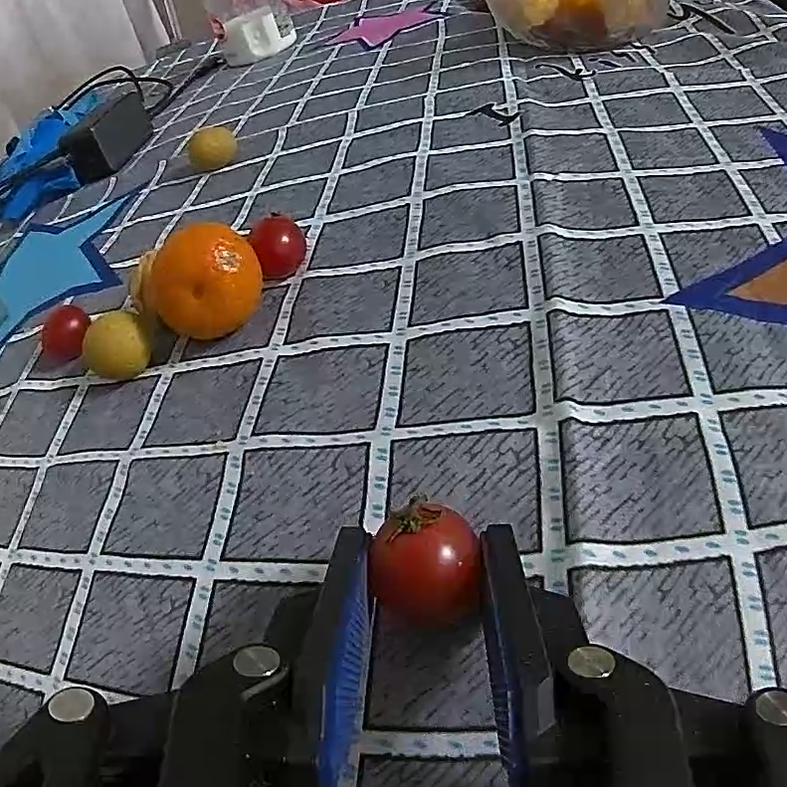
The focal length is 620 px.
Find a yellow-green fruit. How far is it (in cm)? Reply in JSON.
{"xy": [114, 341], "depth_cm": 19.4}
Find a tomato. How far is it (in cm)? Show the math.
Pixel: (424, 561)
Edges: (424, 500), (424, 624)
Apparent size = 624 - 500 = 124 px
Physical size ≈ 2.3 cm
Depth = focal length · physical size / apparent size = 620 · 2.3 / 124 = 11.5 cm
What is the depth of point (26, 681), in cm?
12.9
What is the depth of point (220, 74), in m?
0.47
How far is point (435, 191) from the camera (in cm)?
23.7
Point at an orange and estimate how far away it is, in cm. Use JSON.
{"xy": [203, 279], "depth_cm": 18.6}
